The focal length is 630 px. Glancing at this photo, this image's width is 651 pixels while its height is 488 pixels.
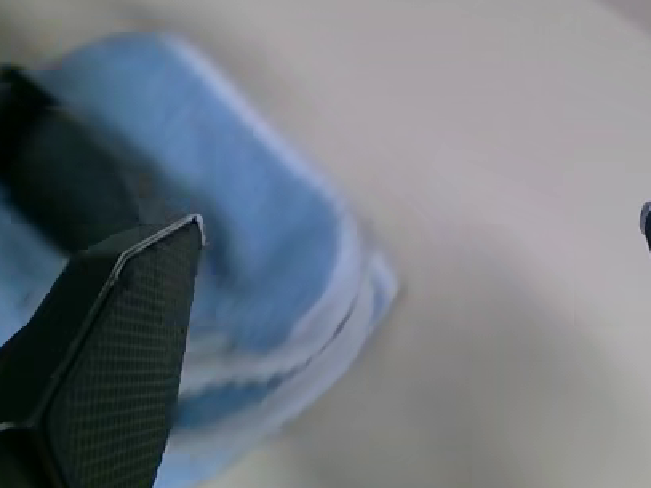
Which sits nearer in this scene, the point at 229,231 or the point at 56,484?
the point at 56,484

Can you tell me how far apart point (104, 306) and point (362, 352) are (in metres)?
0.152

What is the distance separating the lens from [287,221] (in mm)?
221

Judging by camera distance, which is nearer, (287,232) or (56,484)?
(56,484)

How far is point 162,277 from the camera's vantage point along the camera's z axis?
8.6cm

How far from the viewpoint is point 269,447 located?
192 millimetres

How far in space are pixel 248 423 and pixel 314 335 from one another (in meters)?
0.035

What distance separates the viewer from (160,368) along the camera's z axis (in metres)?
0.085

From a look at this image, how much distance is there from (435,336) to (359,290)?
3.2cm

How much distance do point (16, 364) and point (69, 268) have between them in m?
0.015

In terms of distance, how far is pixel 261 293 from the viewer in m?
0.209

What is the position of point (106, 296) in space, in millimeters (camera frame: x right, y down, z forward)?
(-24, 6, 72)

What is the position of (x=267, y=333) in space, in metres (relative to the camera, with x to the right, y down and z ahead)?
(-0.018, 0.028, 0.203)

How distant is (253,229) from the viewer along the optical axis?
0.220m

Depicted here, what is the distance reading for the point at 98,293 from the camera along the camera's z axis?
7.1 cm

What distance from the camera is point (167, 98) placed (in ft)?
0.799

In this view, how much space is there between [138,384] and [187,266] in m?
0.024

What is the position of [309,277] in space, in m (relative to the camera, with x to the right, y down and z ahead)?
(-0.005, 0.011, 0.212)

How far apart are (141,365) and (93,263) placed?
0.53 inches

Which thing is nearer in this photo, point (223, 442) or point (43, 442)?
point (43, 442)

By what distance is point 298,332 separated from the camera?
0.679ft
